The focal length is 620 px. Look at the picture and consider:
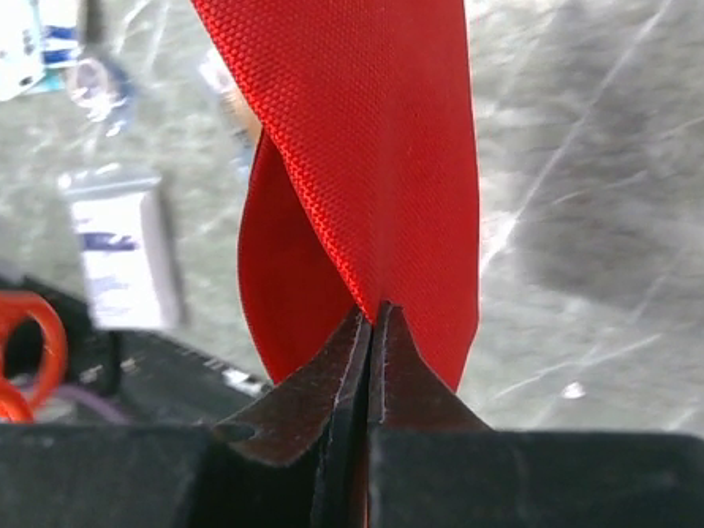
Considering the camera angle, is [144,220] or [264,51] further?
[144,220]

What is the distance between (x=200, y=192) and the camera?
0.421 meters

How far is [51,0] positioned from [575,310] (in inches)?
15.75

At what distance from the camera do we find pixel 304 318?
7.98 inches

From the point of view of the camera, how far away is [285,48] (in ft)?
0.366

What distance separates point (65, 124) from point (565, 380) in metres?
0.393

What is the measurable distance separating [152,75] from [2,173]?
0.192m

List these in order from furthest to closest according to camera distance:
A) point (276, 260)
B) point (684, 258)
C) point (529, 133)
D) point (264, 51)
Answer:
1. point (529, 133)
2. point (684, 258)
3. point (276, 260)
4. point (264, 51)

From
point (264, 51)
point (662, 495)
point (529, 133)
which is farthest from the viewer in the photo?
point (529, 133)

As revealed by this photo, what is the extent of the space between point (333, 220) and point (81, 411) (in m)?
0.480

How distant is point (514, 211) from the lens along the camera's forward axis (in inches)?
12.50

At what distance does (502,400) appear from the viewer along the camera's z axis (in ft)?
1.144

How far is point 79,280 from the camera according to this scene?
507mm

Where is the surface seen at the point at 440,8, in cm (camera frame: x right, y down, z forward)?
(2.4, -6.9, 16.4)

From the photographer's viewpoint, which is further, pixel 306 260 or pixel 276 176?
pixel 306 260

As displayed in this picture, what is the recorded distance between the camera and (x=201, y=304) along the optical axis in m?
0.446

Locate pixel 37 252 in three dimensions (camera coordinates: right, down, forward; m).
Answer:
(-0.257, -0.010, 0.526)

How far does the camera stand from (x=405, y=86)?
0.473 ft

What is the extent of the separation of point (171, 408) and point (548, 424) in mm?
286

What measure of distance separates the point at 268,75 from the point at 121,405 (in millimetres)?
458

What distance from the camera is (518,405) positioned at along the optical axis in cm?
34.4

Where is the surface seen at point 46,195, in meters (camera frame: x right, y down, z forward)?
(-0.239, -0.054, 0.502)

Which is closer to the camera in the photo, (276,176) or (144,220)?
(276,176)
